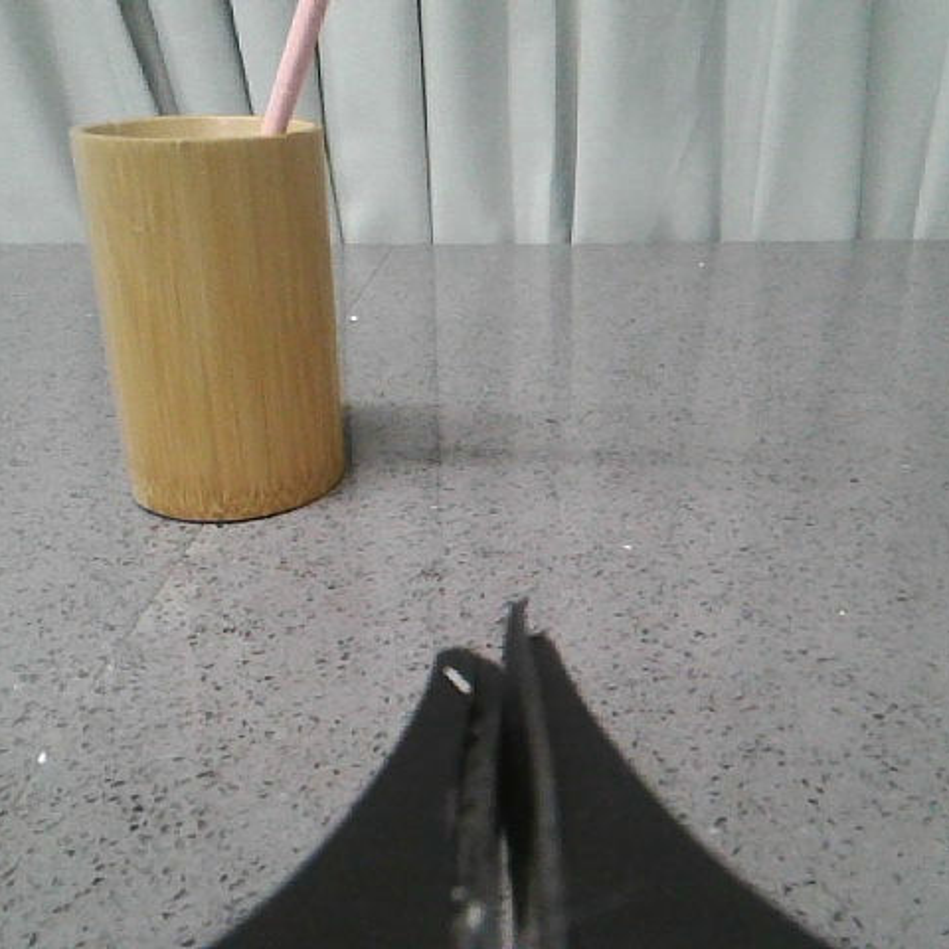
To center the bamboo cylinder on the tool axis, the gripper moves 88 millimetres to the left and 3 millimetres up.
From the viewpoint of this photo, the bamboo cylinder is 315 millimetres away.
